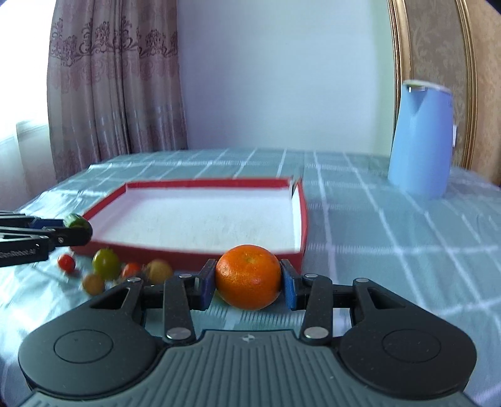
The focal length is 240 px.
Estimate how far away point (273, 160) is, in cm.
60.0
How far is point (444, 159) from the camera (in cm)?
34.2
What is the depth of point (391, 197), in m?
0.381
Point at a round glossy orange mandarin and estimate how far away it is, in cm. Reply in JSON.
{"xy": [248, 276], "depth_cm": 11.7}
